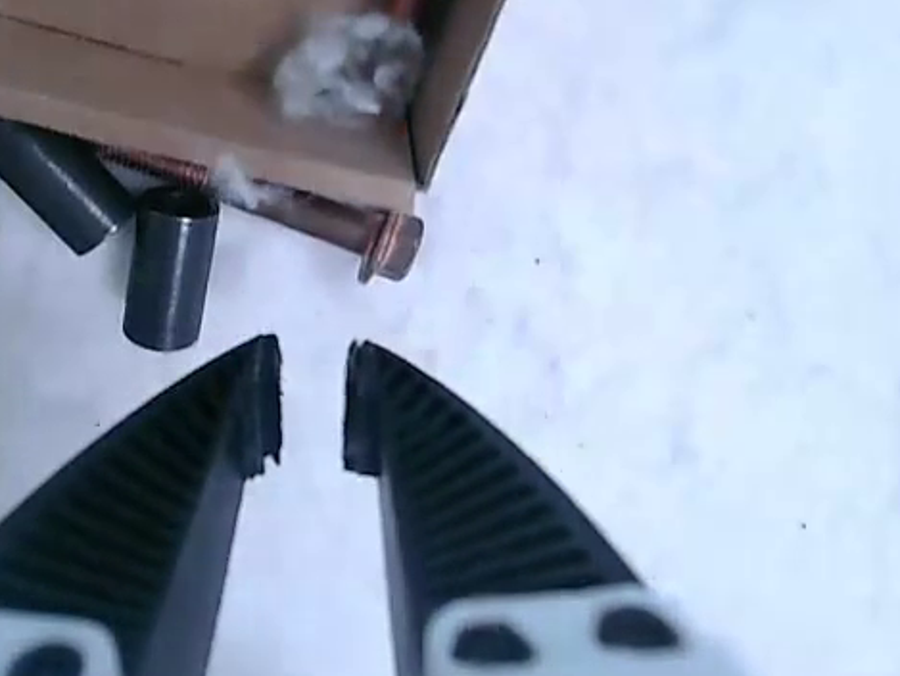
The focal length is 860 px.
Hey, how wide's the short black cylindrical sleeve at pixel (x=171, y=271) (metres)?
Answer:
0.016 m or so.
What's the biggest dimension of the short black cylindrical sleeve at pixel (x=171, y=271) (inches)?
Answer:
It comes to about 1.4 in.
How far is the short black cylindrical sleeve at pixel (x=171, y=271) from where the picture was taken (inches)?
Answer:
I'd say 7.1 in.
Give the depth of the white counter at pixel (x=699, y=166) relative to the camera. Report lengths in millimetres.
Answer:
189 mm, roughly.
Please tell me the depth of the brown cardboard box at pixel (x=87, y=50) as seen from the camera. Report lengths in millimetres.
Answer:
Depth: 171 mm.
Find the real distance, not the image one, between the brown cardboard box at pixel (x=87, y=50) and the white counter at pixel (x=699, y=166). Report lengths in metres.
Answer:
Close to 0.131 m.
